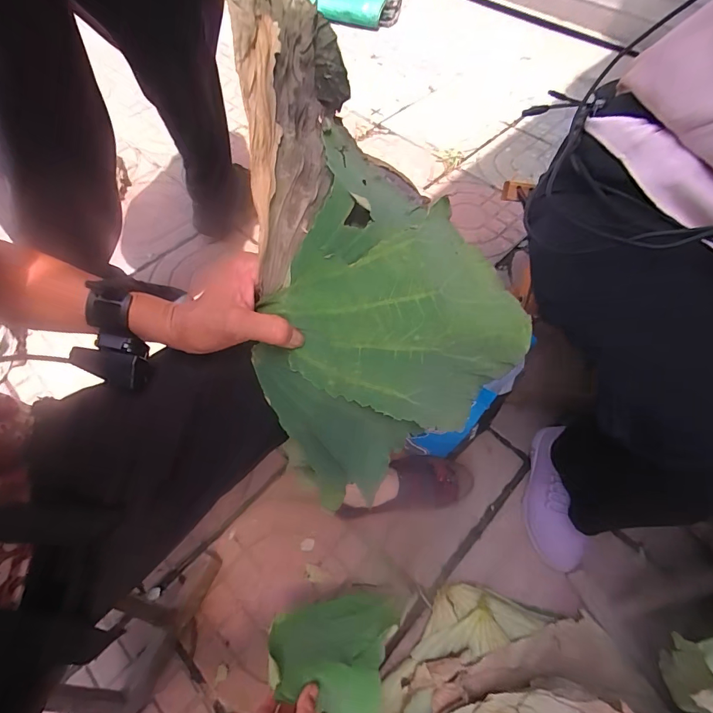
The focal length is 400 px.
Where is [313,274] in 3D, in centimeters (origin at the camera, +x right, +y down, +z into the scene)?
(-3.5, -6.3, 29.8)

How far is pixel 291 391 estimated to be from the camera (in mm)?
342

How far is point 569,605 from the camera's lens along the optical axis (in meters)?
0.628

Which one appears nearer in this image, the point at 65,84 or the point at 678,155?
the point at 65,84

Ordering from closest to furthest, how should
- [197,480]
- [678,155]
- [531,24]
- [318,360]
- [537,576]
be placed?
1. [318,360]
2. [197,480]
3. [678,155]
4. [537,576]
5. [531,24]

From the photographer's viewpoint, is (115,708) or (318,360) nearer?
(318,360)

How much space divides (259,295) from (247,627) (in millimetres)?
560

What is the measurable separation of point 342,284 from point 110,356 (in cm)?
21.2

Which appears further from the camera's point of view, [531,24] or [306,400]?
[531,24]

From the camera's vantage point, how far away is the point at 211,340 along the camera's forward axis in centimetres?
30.3

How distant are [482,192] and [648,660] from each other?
3.411 ft

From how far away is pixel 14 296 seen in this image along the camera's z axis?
0.313 m

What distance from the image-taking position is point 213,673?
0.573 m

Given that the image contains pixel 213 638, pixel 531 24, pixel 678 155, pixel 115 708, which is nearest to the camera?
pixel 678 155

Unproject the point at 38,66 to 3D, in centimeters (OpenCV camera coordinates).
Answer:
(-32.0, -29.1, 36.6)

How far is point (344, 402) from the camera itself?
0.357 metres

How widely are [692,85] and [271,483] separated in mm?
784

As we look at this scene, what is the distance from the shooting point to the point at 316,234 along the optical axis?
29.4 centimetres

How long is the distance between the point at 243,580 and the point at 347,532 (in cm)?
18.4

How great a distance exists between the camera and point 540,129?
1.315m

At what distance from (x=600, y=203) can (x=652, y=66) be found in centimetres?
14.5

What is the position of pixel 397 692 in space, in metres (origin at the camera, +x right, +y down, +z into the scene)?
(0.054, 0.468, 0.568)

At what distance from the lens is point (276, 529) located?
66.1 cm
